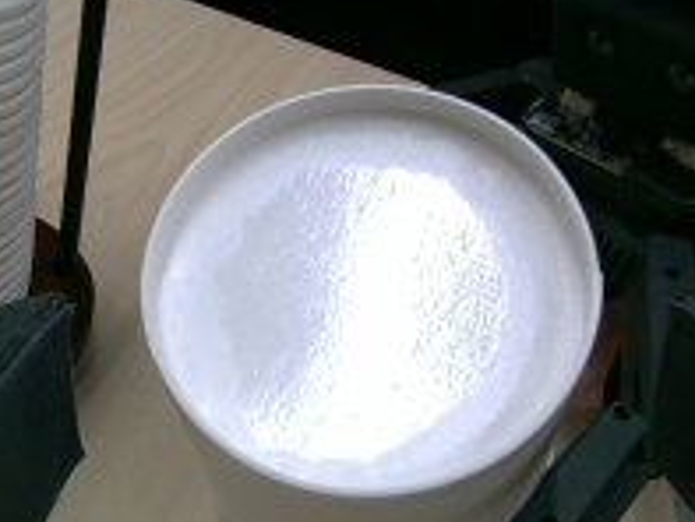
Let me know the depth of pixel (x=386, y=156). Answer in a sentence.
The depth of pixel (x=386, y=156) is 10.0 cm.
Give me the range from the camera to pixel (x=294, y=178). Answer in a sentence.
The depth of pixel (x=294, y=178) is 10.0 cm.
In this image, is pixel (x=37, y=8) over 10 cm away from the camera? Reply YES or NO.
YES
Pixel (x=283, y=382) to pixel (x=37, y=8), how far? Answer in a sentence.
Pixel (x=283, y=382) and pixel (x=37, y=8) are 13.5 cm apart.
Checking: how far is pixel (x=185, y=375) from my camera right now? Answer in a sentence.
From where the picture was taken, pixel (x=185, y=375) is about 8.7 cm away.
